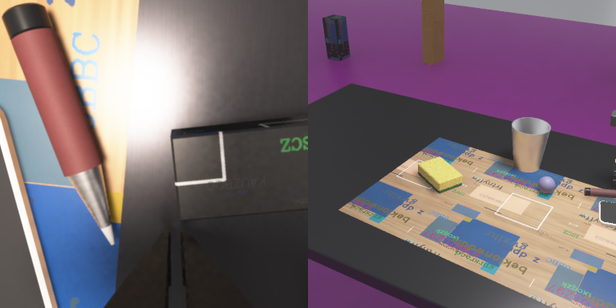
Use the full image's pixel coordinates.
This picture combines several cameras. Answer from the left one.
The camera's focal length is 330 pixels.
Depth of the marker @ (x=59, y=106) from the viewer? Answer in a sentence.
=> The range from the camera to the marker @ (x=59, y=106) is 12.9 cm.
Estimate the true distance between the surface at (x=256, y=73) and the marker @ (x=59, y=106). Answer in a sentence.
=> The direct distance between the surface at (x=256, y=73) and the marker @ (x=59, y=106) works out to 8.1 cm.
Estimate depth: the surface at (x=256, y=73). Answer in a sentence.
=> Measured from the camera, the surface at (x=256, y=73) is 13.8 cm away.
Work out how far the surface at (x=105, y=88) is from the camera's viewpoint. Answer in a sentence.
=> The depth at the surface at (x=105, y=88) is 14.3 cm.
